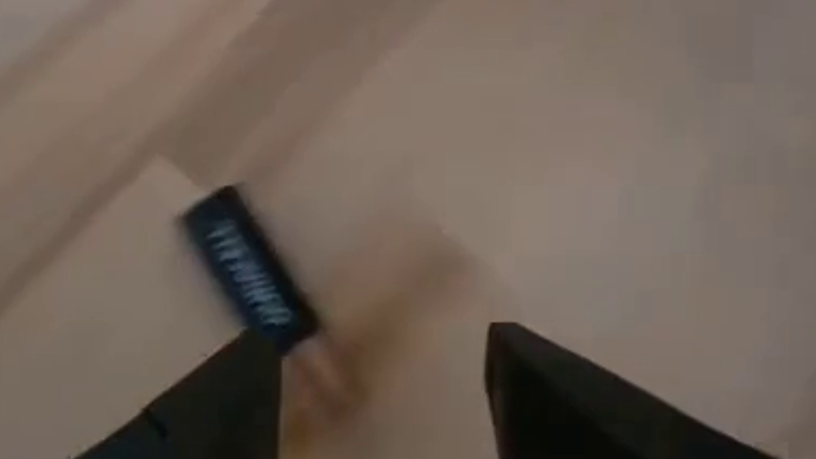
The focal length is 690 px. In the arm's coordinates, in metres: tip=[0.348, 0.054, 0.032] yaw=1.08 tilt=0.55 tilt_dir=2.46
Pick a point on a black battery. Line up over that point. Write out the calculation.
Black battery: at (248, 267)
Where the gripper would land: (350, 357)
Error right in the picture ≈ -0.021 m
Error up in the picture ≈ 0.016 m
Picture right, in the arm's axes = (cos(yaw), sin(yaw)) = (cos(1.08), sin(1.08)) = (0.471, 0.882)
Picture up, in the arm's axes = (-sin(yaw), cos(yaw)) = (-0.882, 0.471)
Move = error right * picture right + error up * picture up = -0.021 * (0.471, 0.882) + 0.016 * (-0.882, 0.471) = (-0.024, -0.011) m
Target = tip + move = (0.348, 0.054) + (-0.024, -0.011) = (0.324, 0.043) m
Length of the move = sqrt((-0.024)^2 + (-0.011)^2) = 0.026 m
Already lined up (within 0.02 m)? 0.026 >= 0.02, so no
